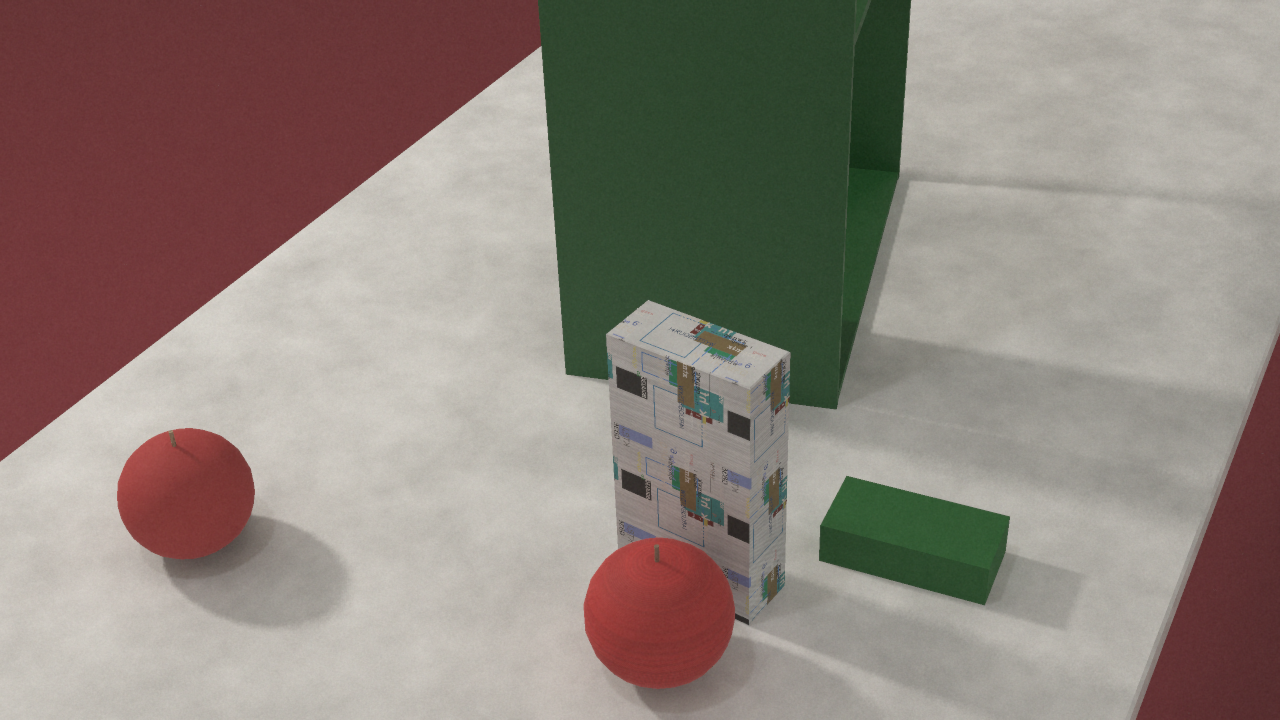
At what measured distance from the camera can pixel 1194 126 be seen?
1.34 metres

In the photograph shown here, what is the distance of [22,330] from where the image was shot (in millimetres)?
2372

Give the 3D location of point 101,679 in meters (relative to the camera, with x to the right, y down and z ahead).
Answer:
(-0.289, 0.172, 0.881)

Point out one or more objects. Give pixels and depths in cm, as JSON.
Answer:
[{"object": "block", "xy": [914, 539], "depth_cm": 90.9}]

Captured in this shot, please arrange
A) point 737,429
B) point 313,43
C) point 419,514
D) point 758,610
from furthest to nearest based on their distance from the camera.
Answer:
1. point 313,43
2. point 419,514
3. point 758,610
4. point 737,429

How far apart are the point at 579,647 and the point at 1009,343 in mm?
392

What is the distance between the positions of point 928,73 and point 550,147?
1.818ft

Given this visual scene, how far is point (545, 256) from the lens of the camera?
1.21 meters

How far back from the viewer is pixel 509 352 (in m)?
1.11

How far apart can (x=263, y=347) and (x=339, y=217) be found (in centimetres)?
17.5

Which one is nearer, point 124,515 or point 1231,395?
point 124,515

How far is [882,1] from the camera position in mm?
1206

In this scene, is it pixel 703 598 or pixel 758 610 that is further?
pixel 758 610

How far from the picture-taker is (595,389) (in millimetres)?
1077

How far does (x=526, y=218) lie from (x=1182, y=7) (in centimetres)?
68.9

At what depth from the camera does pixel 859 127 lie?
4.167 feet

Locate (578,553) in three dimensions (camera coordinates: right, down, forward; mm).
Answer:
(-36, 112, 949)

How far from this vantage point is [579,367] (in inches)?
42.73
